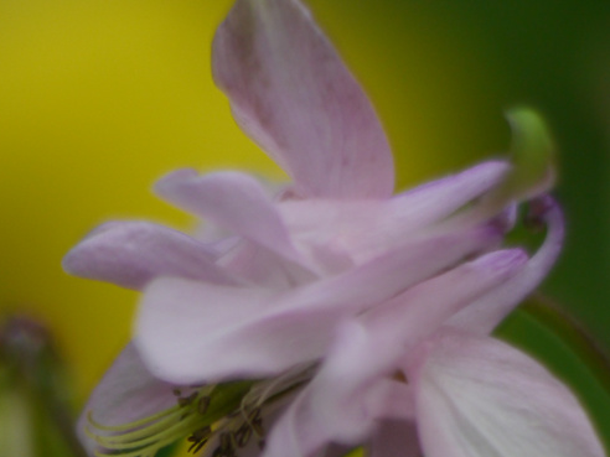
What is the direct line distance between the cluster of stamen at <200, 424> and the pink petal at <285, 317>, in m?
Approximately 0.02m.
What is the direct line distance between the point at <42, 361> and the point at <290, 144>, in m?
Approximately 0.04m.
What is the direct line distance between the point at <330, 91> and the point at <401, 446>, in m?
Approximately 0.03m.
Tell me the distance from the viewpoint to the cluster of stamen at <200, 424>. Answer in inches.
Approximately 7in.
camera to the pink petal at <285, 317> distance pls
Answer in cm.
Approximately 16cm.
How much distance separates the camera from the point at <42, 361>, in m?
Approximately 0.21m.
